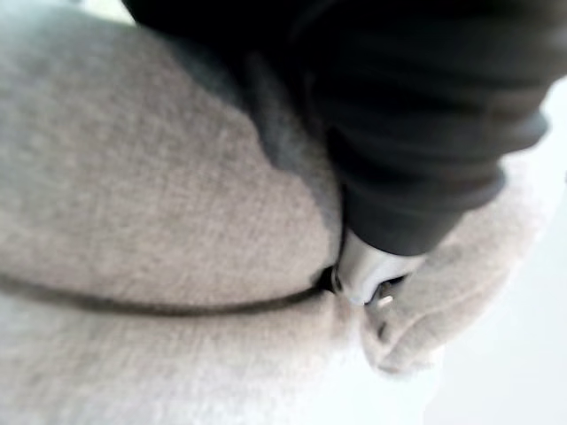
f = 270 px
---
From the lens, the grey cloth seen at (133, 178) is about 0.06 meters away.
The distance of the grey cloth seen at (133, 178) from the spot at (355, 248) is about 0.06 meters.
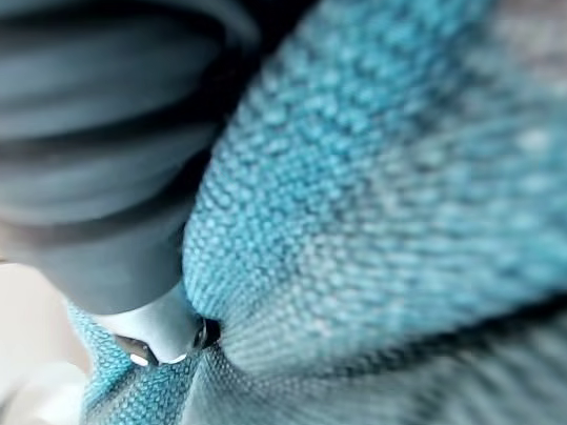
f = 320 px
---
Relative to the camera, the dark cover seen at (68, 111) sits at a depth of 0.04 meters.
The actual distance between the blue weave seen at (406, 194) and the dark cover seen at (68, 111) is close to 0.04 meters.
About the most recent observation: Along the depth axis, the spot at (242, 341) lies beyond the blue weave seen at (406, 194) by 0.03 meters.
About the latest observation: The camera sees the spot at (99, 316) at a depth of 0.08 meters.
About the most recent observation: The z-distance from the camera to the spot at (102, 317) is 0.08 meters.
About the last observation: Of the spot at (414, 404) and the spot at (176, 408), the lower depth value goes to the spot at (414, 404).
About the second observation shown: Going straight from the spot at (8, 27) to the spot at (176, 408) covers 0.09 meters.
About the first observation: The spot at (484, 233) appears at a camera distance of 0.08 meters.
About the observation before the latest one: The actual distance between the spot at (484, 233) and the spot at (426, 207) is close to 0.03 meters.
